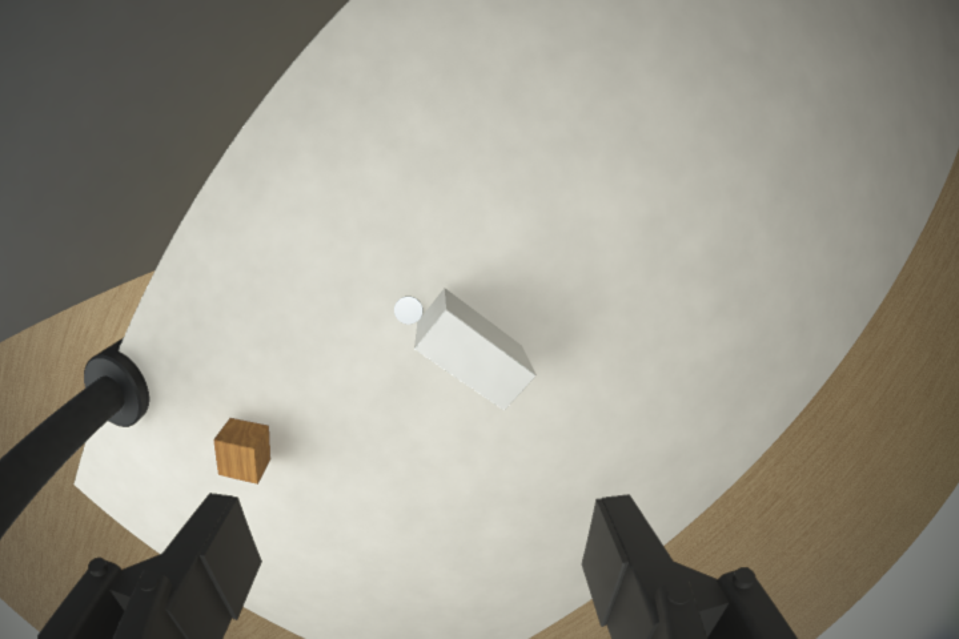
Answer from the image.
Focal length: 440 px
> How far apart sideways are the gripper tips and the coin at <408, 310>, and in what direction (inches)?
The lateral shift required before the jaws line up with the coin at <408, 310> is 1.1 in to the left.
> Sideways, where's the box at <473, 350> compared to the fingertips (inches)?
The left-right offset of the box at <473, 350> with respect to the end effector is 1.1 in to the right.
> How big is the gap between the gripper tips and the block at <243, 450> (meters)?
The Euclidean distance from the gripper fingertips to the block at <243, 450> is 0.345 m.
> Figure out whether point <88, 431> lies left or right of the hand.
In this image, point <88, 431> sits on the gripper's left.
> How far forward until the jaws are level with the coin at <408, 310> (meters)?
Only counting the approach direction, the coin at <408, 310> is forward of the fingertip plane by 0.293 m.
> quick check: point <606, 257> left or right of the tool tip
Relative to the end effector, point <606, 257> falls on the right.
